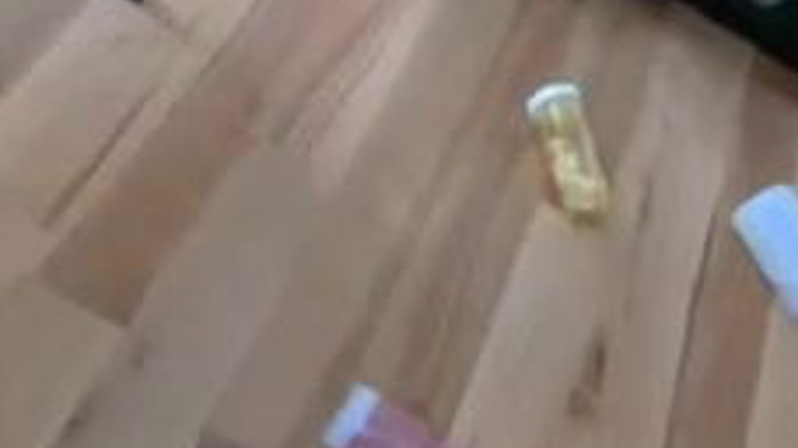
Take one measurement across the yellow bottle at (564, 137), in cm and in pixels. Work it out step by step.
Physical size ≈ 6.9 cm
Opposite edges: (548, 85), (589, 219)
Size in the image = √((589 − 548)² + (219 − 85)²) = 140 px
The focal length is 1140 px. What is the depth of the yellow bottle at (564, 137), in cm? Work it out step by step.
Depth = focal length × physical size ÷ size in the image = 1140 × 6.9 ÷ 140 = 56.2 cm
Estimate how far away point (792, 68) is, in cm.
67.6
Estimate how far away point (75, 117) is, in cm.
47.0
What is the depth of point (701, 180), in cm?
59.7
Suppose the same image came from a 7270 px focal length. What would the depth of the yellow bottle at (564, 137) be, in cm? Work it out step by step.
Depth = focal length × physical size ÷ size in the image = 7270 × 6.9 ÷ 140 = 358.3 cm
